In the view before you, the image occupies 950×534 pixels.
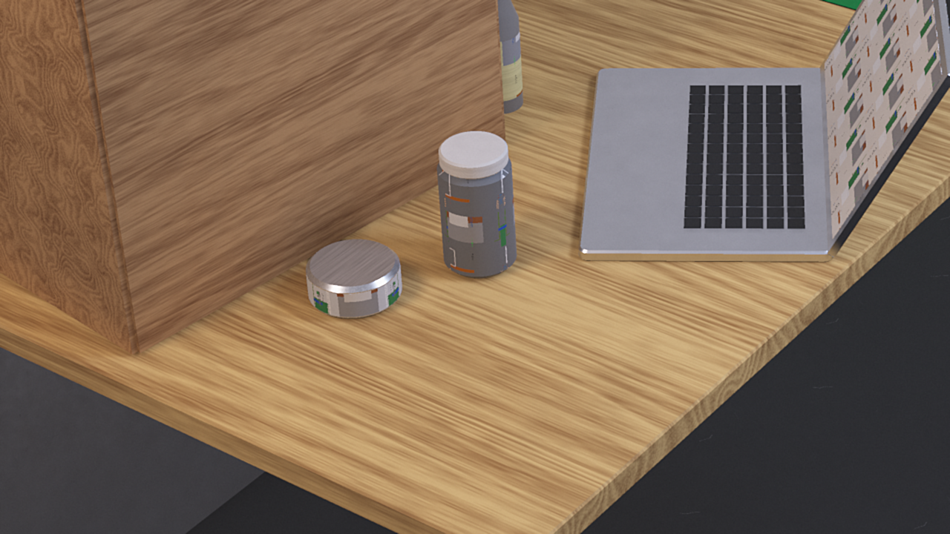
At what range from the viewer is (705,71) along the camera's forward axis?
2547mm

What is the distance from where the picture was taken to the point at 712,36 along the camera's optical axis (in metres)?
2.63

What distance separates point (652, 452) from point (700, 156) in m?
0.43

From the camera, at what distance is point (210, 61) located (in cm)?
213.8

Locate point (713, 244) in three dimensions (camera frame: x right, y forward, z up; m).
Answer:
(0.218, 2.282, 0.021)

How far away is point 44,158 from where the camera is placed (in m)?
2.17

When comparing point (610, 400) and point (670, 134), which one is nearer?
point (610, 400)

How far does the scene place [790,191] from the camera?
2.35 m

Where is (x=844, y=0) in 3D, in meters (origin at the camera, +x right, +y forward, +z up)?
(0.673, 4.553, 0.485)

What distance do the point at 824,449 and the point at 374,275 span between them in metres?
1.41

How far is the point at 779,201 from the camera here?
2.33 meters

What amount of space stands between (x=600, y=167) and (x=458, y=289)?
8.87 inches

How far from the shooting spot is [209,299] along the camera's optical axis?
2.25 metres

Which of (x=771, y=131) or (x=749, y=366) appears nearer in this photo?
(x=749, y=366)

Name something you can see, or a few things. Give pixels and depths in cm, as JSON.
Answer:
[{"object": "laptop", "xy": [761, 145], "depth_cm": 241.9}]

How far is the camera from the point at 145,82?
2094 mm

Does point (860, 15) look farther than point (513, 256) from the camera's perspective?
Yes

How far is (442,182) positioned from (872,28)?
47.9 centimetres
